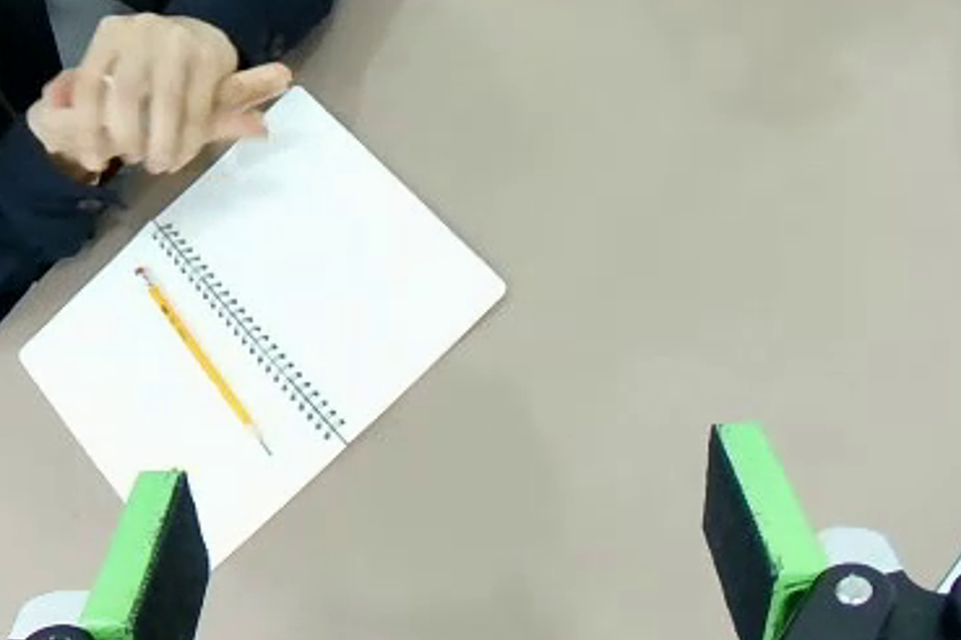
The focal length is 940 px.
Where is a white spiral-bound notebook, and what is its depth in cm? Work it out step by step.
Location: (306, 271)
Edges: (104, 475), (403, 184)
Apparent size = sqrt((403 - 104)**2 + (475 - 184)**2) = 417 px
Physical size ~ 28.3 cm
Distance from the camera = focal length * physical size / apparent size = 940 * 28.3 / 417 = 63.8 cm
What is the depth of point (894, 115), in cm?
56.6
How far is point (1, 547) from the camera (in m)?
0.605
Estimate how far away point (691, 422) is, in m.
0.540
